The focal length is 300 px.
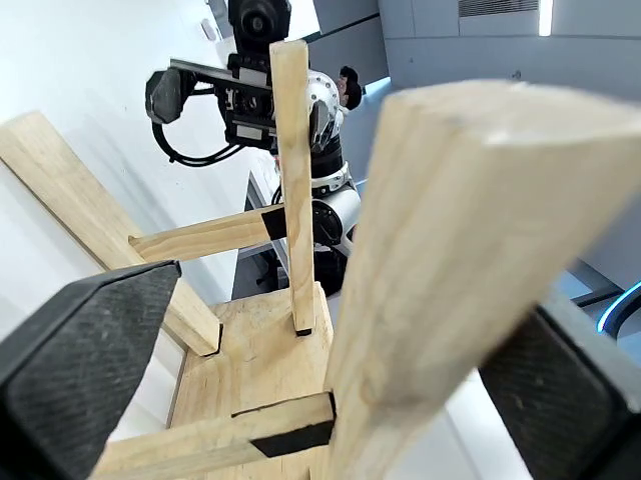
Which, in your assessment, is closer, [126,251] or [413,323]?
[413,323]

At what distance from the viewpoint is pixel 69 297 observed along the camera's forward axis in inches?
2.39

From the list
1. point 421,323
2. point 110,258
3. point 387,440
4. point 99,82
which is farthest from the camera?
point 99,82

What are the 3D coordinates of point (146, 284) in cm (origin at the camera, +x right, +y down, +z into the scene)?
(-4.7, 0.8, 8.1)

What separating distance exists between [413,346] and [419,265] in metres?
0.019

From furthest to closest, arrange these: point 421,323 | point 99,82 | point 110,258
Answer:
1. point 99,82
2. point 110,258
3. point 421,323

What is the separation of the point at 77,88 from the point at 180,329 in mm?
235

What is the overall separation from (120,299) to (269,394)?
0.196m

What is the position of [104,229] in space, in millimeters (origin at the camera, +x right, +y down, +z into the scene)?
(-151, -19, 212)

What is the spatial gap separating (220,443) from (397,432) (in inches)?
2.52

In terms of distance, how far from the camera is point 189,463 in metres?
0.110

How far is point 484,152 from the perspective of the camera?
41 mm

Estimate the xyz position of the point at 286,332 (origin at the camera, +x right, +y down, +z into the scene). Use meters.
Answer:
(-0.032, 0.072, 0.284)

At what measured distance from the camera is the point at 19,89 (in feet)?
0.680

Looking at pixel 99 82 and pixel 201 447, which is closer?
pixel 201 447

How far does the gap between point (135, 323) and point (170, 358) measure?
8.96 inches

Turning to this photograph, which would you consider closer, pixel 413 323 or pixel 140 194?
pixel 413 323

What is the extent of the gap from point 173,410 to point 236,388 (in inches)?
2.18

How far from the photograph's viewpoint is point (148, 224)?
316 millimetres

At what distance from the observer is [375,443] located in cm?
8.6

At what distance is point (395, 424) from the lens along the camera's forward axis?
8.0 centimetres

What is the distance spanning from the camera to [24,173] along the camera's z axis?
0.572 feet

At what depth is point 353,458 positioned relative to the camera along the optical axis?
0.307 feet
